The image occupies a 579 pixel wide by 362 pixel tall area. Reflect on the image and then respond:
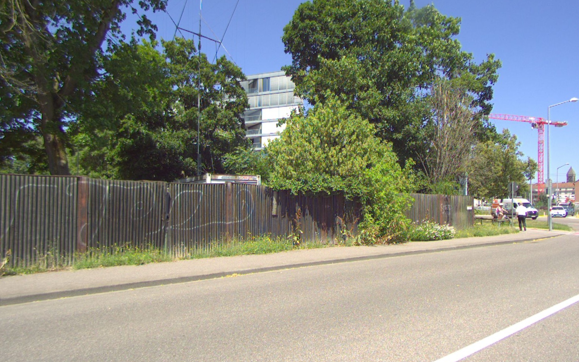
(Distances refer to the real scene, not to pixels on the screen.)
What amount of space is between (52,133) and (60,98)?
99.7 inches

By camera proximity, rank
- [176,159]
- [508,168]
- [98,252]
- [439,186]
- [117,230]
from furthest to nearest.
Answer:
[508,168] > [176,159] > [439,186] > [117,230] > [98,252]

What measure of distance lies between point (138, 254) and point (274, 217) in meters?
4.61

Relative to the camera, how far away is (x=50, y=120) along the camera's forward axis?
47.7 ft

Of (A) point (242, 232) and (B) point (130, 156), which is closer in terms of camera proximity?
(A) point (242, 232)

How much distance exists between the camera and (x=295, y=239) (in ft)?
40.9

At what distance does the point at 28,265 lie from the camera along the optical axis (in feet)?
24.8

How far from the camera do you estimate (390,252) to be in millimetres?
11775

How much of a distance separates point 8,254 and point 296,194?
8155 millimetres

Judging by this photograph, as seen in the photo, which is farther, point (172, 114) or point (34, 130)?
point (172, 114)

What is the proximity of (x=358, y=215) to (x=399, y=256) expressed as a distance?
3924 mm

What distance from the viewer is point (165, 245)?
9.70 meters

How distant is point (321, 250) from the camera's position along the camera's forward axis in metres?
11.1

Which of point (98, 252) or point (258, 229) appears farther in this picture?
point (258, 229)

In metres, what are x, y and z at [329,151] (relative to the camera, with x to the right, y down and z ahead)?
(1.78, -1.27, 16.56)

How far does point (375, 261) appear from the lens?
9.87 m

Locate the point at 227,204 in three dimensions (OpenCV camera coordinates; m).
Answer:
(-1.87, 0.69, 11.01)

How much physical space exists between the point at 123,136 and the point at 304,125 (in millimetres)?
16276

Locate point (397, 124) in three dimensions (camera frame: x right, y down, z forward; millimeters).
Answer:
(5995, -3034, 20940)

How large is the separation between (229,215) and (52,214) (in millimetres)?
4643

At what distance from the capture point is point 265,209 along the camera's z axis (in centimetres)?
1183

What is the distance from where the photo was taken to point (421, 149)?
2169 centimetres

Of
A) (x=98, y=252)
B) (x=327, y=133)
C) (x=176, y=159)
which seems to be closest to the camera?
(x=98, y=252)
